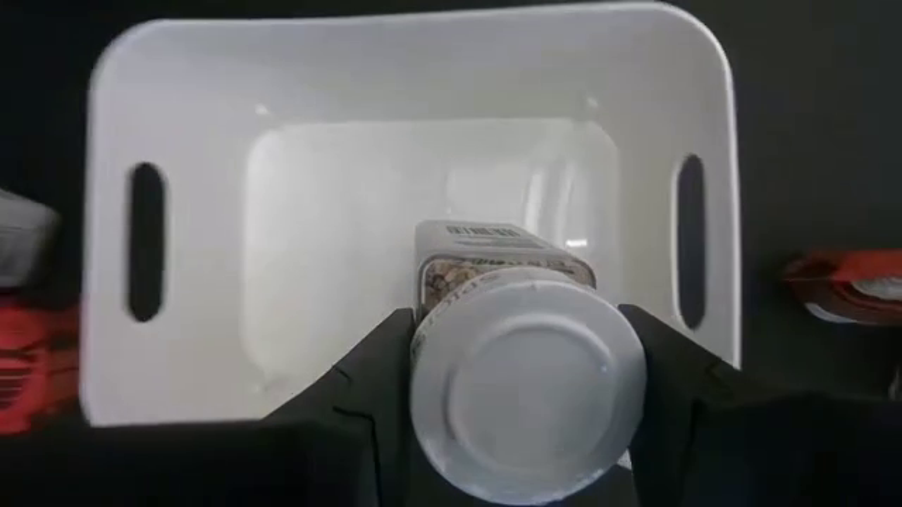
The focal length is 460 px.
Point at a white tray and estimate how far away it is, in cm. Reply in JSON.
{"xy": [330, 131], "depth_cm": 20.8}
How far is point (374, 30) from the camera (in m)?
0.141
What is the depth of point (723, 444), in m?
0.052
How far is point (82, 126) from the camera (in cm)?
23.1
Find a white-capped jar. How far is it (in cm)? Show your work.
Location: (527, 378)
Opposite edges: (412, 385), (643, 385)
Apparent span = 643 − 412 = 231 px
Real span ≈ 3.7 cm
Distance from the camera = focal length × real span ÷ apparent span = 460 × 3.7 ÷ 231 = 7.4 cm
